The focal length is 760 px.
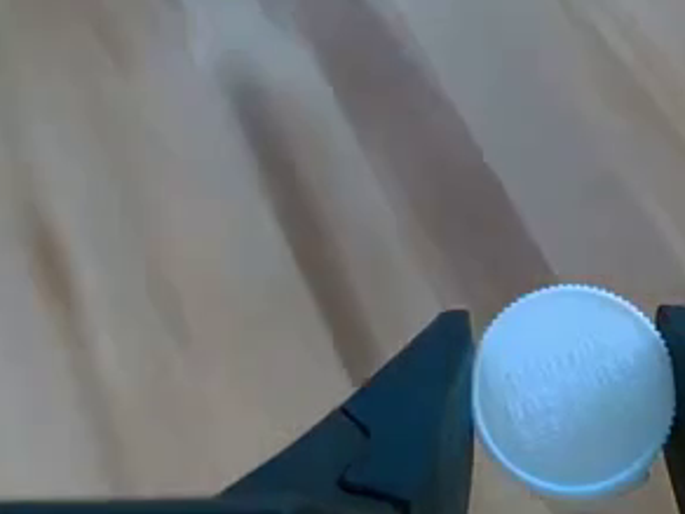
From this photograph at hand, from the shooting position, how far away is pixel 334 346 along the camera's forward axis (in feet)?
0.982

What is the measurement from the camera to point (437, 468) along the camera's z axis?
0.071 metres

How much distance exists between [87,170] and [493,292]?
188 millimetres

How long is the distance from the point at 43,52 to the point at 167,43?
62 millimetres

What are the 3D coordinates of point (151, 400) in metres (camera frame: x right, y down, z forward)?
(-0.070, 0.054, 0.315)

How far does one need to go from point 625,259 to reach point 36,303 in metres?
0.239

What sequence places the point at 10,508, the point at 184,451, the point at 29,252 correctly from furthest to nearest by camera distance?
the point at 29,252 > the point at 184,451 > the point at 10,508

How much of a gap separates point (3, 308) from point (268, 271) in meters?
0.113

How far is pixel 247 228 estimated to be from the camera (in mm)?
325

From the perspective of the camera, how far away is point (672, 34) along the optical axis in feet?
0.966

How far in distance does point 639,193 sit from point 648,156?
0.054ft

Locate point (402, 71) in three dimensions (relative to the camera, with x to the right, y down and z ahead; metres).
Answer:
(0.026, -0.080, 0.326)

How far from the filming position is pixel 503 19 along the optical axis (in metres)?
0.320

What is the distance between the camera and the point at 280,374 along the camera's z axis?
302mm

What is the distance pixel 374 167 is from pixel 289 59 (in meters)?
0.069

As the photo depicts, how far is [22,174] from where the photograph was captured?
0.366m

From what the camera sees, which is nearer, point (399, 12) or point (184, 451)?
point (184, 451)

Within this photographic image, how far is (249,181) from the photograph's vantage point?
13.05 inches

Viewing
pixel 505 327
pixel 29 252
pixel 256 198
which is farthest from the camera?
pixel 29 252

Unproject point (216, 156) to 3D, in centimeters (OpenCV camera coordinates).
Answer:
(-5.1, -4.4, 34.0)

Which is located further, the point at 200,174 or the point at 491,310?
the point at 200,174

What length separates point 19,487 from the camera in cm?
32.0
